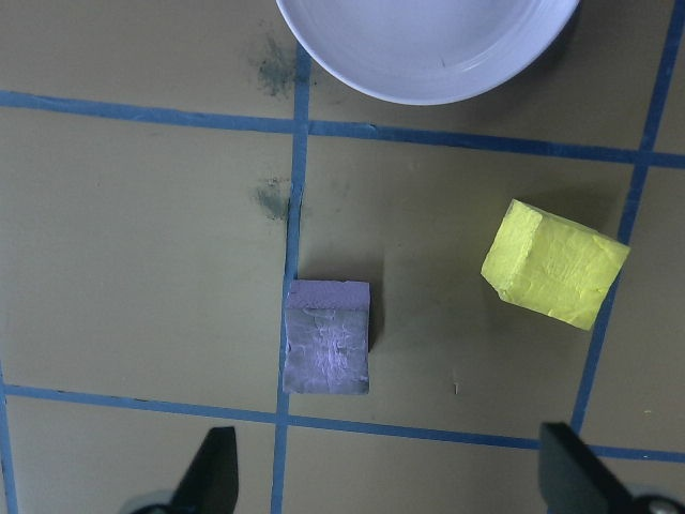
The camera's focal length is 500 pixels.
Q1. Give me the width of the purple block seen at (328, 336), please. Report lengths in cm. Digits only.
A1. 5.4

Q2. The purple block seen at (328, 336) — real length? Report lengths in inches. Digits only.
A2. 3.2

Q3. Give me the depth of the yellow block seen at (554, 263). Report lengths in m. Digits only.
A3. 0.308

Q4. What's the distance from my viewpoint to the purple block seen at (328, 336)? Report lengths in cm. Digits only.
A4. 32.8

